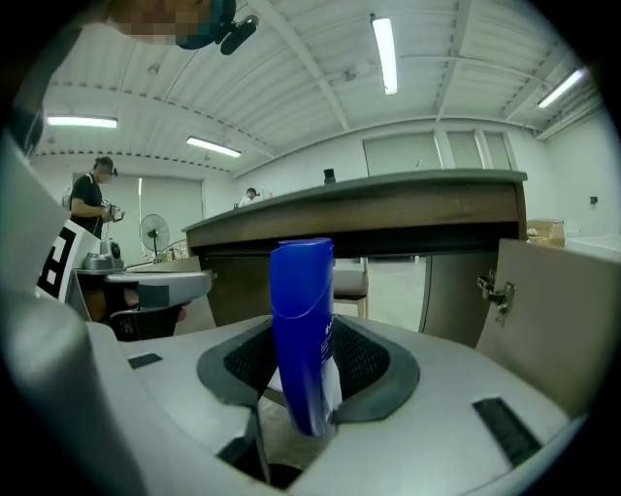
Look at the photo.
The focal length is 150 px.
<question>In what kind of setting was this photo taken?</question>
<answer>It was taken in a large indoor room with white walls and long ceiling lights.</answer>
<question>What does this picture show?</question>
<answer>A gripper holds a blue bottle in front of a long counter with an open cabinet door, while people and a standing fan are visible in the room behind.</answer>
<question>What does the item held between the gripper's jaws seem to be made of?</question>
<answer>Smooth plastic</answer>
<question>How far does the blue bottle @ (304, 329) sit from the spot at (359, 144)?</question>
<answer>About 3512 millimetres.</answer>
